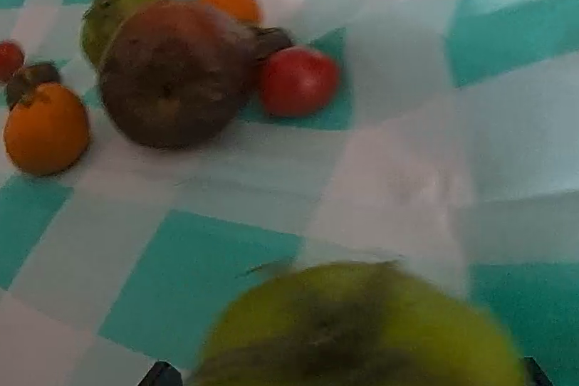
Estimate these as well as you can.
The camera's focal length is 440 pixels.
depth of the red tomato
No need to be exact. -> 19 centimeters
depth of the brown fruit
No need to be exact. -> 17 centimeters
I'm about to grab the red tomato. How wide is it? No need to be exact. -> 4 centimeters
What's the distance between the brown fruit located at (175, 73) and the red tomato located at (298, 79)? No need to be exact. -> 6 centimeters
